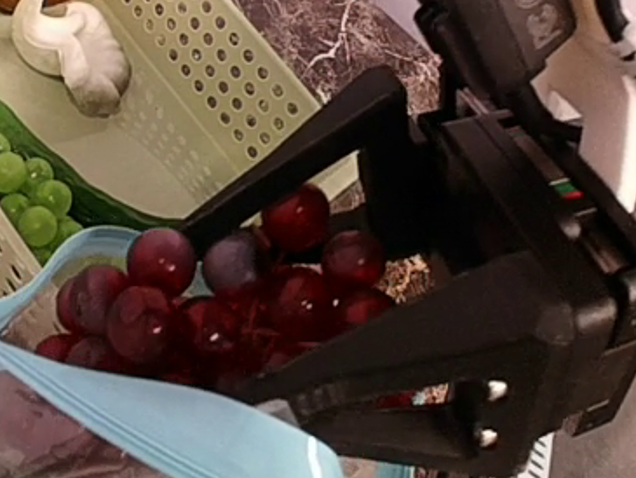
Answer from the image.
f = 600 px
When the spot at (253, 297) and the spot at (426, 341) are compared by distance to the camera, the closer is the spot at (426, 341).
The scene depth at the spot at (345, 95) is 17.4 centimeters.
The z-distance from the camera to the spot at (229, 86) is 37.8 centimeters.
